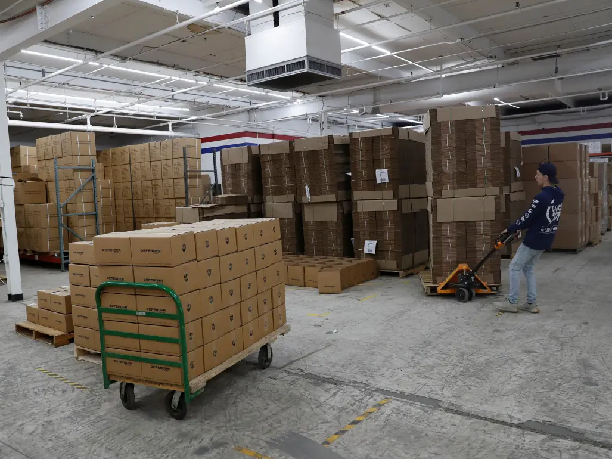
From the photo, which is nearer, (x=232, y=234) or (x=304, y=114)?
(x=232, y=234)

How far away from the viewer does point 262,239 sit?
4315 mm

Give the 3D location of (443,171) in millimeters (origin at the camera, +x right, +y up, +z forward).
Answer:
(1935, 811, 6619)

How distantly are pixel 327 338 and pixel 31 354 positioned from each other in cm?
325

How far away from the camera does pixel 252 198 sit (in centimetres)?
980

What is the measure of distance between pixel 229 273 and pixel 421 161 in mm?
6286

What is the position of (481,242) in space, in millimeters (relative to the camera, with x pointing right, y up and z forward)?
(2459, -188, 6559)

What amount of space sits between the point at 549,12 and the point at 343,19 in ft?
13.1

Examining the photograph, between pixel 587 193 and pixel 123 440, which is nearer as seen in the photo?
pixel 123 440

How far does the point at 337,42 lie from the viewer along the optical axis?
7.46m

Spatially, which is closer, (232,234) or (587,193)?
(232,234)

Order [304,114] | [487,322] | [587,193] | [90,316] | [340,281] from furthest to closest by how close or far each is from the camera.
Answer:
[304,114]
[587,193]
[340,281]
[487,322]
[90,316]

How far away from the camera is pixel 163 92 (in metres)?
14.1

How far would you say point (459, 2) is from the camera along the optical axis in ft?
26.8

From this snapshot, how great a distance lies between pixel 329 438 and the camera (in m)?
3.07

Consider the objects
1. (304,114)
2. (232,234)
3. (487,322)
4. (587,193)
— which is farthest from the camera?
(304,114)

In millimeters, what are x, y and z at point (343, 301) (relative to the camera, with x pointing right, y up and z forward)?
(548, -1057, 6834)

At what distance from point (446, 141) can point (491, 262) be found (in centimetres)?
183

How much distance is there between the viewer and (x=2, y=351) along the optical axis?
5287 millimetres

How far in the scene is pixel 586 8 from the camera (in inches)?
346

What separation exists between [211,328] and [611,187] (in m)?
15.8

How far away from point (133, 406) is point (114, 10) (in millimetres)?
6576

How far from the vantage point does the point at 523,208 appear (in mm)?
10597
